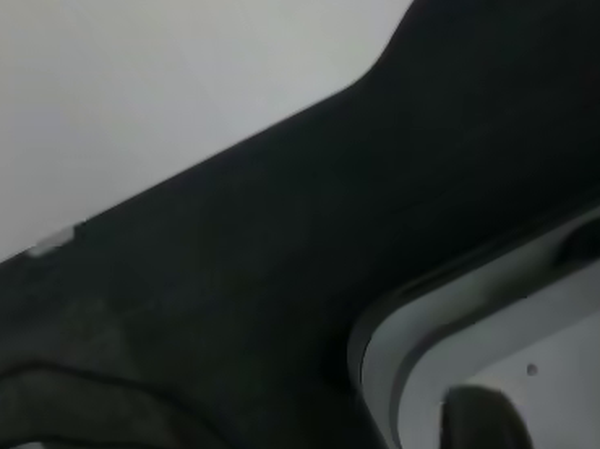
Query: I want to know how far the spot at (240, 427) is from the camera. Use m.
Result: 1.183 m
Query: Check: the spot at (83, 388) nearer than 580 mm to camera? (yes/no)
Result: no
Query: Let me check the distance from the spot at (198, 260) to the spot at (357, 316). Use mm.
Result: 202 mm
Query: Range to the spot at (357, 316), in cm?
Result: 119.1 cm
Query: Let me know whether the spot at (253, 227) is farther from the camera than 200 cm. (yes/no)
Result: no
